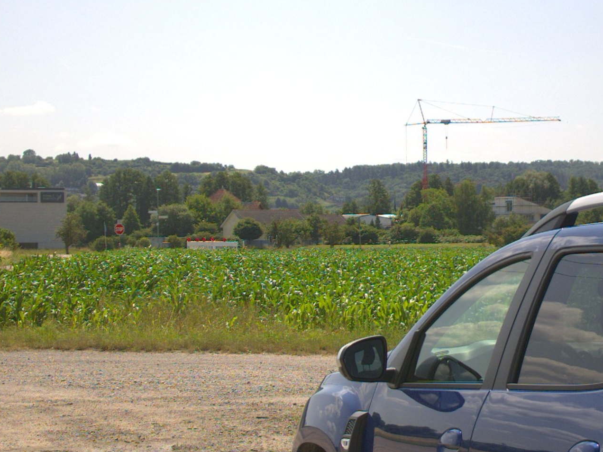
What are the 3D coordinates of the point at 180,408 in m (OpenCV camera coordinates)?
(-1.07, 1.62, 14.51)

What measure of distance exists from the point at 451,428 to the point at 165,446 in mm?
7467

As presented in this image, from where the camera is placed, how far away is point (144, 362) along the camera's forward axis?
62.9 ft

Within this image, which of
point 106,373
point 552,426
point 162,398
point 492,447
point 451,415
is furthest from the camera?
point 106,373

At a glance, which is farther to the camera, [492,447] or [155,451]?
[155,451]

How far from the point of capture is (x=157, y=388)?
16469 mm

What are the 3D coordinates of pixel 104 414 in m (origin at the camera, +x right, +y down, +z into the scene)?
(-1.70, 1.61, 14.05)

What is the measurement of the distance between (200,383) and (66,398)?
1.76 meters

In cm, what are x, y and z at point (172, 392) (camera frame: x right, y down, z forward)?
(-127, 163, 1598)

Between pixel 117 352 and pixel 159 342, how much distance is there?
54 cm

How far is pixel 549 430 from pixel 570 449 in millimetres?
152

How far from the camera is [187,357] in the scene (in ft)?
65.0

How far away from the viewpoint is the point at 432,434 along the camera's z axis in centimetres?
519

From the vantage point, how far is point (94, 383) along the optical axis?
1701 centimetres

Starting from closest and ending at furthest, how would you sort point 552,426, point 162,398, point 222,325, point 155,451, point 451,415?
point 552,426 < point 451,415 < point 155,451 < point 162,398 < point 222,325

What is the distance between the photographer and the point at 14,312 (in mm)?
27661

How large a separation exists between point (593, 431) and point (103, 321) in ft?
67.0

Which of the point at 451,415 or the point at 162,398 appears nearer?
the point at 451,415

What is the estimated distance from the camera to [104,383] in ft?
55.6

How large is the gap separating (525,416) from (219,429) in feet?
28.2

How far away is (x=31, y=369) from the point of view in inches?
730

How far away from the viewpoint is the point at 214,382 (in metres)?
16.9
